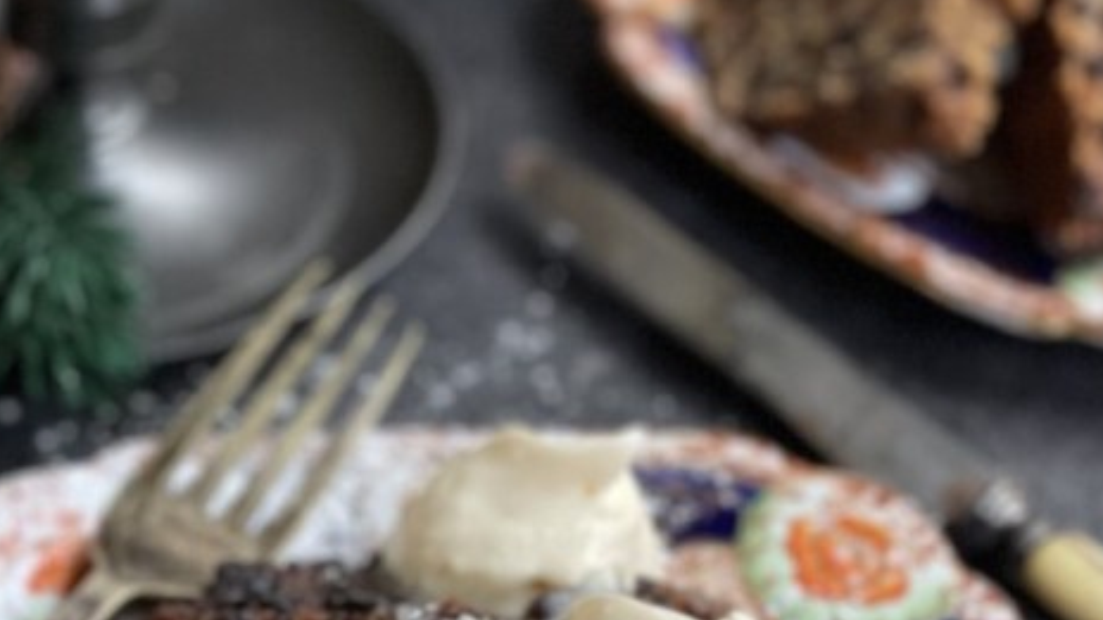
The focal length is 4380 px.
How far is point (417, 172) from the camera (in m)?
0.779
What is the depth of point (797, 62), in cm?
77.3
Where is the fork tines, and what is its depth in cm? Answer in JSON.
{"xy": [286, 407], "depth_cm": 73.7}
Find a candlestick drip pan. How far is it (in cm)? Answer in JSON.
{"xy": [162, 112], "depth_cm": 78.7}
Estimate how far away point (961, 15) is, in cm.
75.8
